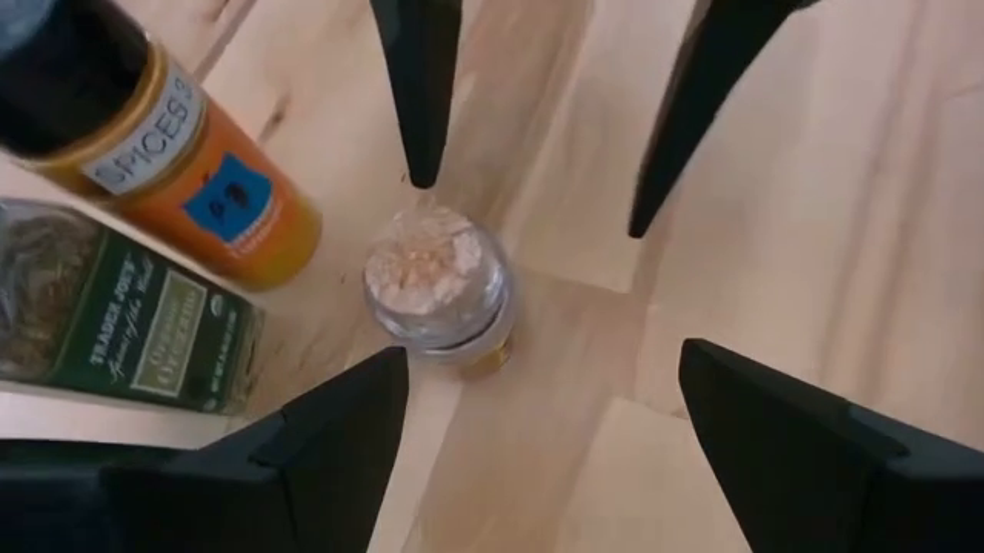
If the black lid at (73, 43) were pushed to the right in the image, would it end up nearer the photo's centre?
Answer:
Yes
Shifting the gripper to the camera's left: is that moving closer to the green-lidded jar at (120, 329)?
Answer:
Yes
